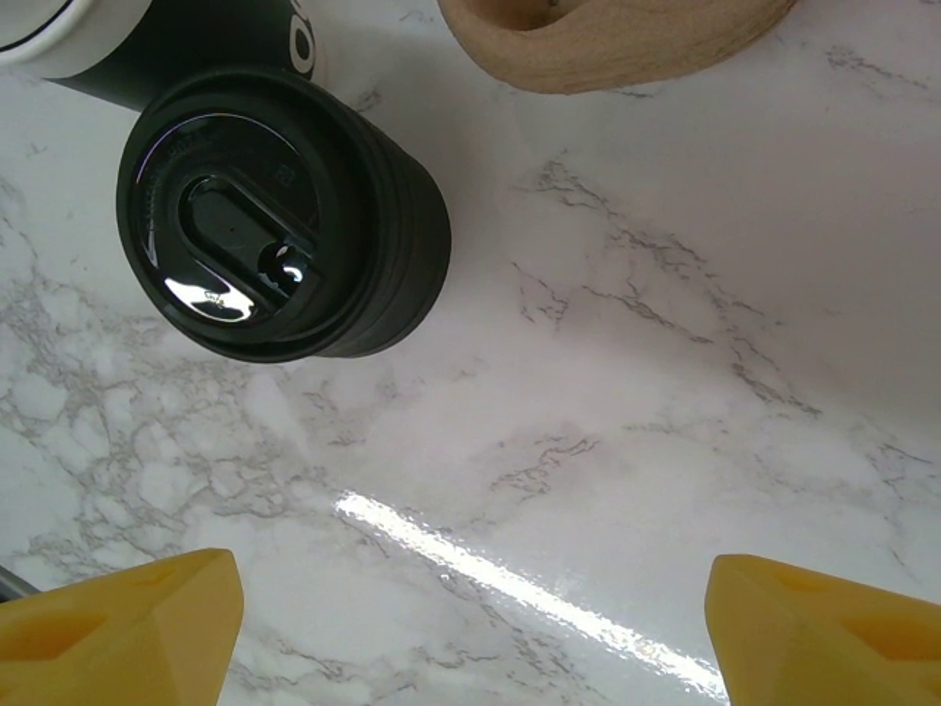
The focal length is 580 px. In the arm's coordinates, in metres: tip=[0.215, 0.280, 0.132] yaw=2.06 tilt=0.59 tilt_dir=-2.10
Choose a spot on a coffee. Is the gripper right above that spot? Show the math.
Coffee: pixel (280, 228)
Spot straight below the gripper: (586, 478)
Error right in the image ≈ -0.072 m
Error up in the image ≈ 0.076 m
Image right, in the arm's axes = (cos(yaw), sin(yaw)) = (cos(2.06), sin(2.06)) = (-0.470, 0.883)
Image up, in the arm's axes = (-sin(yaw), cos(yaw)) = (-0.883, -0.470)
Move = error right × image right + error up × image up = -0.072 × (-0.470, 0.883) + 0.076 × (-0.883, -0.470) = (-0.033, -0.099) m
New position = tip + move = (0.215, 0.280) + (-0.033, -0.099) = (0.182, 0.181) m
Distance to move = √((-0.033)² + (-0.099)²) = 0.104 m
Lined up (within 0.02 m)? 0.104 ≥ 0.02, so no
